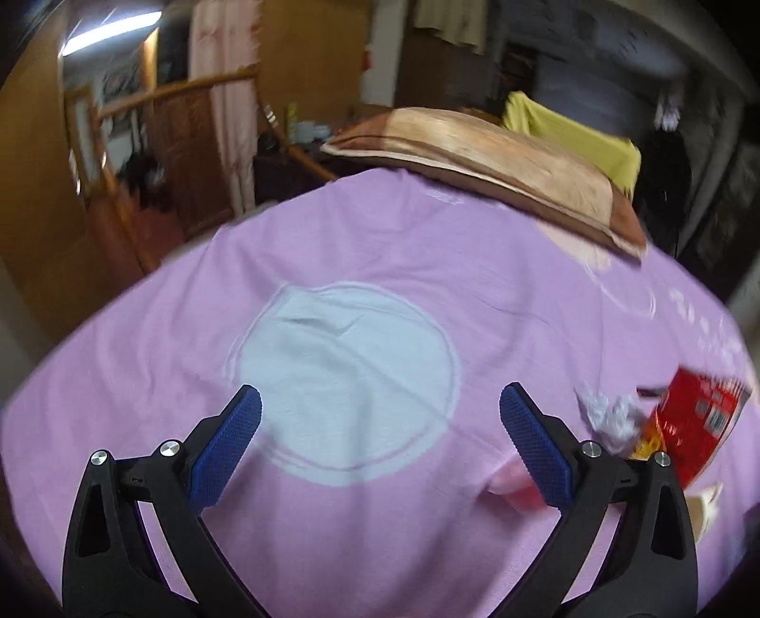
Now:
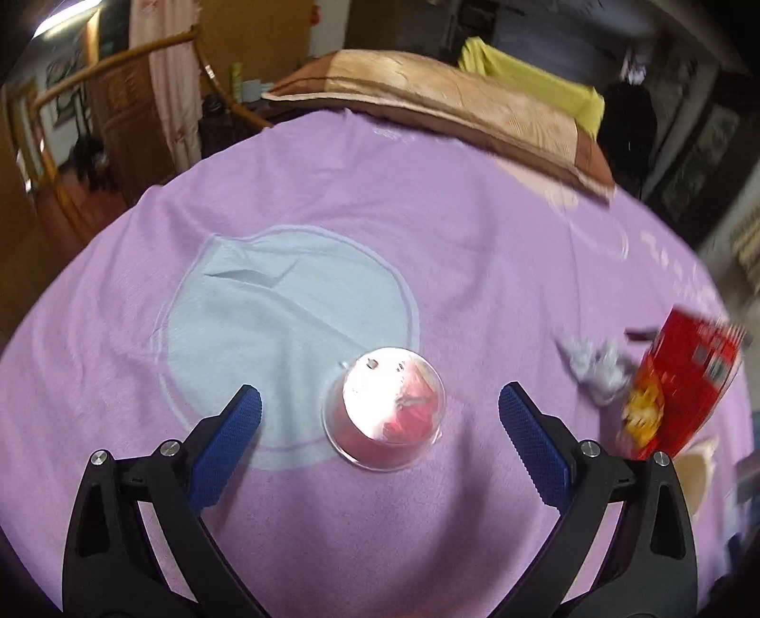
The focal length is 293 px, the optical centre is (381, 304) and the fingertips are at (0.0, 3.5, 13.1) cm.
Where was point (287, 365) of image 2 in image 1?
[348, 402]
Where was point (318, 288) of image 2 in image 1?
[377, 341]
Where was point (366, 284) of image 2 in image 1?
[418, 341]
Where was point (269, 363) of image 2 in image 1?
[333, 399]
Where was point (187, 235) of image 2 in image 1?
[259, 279]
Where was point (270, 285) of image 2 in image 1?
[336, 334]
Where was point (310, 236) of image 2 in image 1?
[371, 294]
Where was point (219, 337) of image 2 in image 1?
[288, 373]
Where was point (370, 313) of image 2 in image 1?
[420, 366]
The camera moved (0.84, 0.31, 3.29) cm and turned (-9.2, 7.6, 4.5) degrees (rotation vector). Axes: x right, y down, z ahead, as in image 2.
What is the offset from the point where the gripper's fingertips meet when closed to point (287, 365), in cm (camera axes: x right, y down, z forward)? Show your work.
In image 1: (348, 402)
Lens distortion: too large to triangulate
Estimated depth ≈ 14.0 cm
Right of the camera ≈ -4.7 cm
Down from the camera ≈ 3.0 cm
Offset = (right, down, depth) − fingertips = (-4.7, 3.0, 14.0) − (0.0, 3.5, 13.1) = (-4.7, -0.5, 0.9) cm
Would the fingertips close on that exact spot? maybe
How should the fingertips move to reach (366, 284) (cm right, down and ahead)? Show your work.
In image 1: (418, 341)
Lens distortion: small
Without the rotation = (418, 341) rotated by (9.2, -7.6, -4.5) degrees = (380, 292)
Disparity in x = 380 − 366 = 14 px
Pixels from centre = 380 − 381 = -1 px
Depth = (focal length × move right − pixels from centre × move ahead) / disparity = (293 × 0.84 − (-1) × 3.29) / 14 = (246.12 − (-3.29)) / 14 = 249.41 / 14 = 17.8 cm
Right of the camera = (x − centre x) × depth / focal length = (366 − 381) × 17.8 / 293 = -0.9 cm
Down from the camera = (y − centre y) × depth / focal length = (284 − 304) × 17.8 / 293 = -1.2 cm
Offset = (right, down, depth) − fingertips = (-0.9, -1.2, 17.8) − (0.0, 3.5, 13.1) = (-0.9, -4.7, 4.7) cm
Would the fingertips close on that exact spot? no
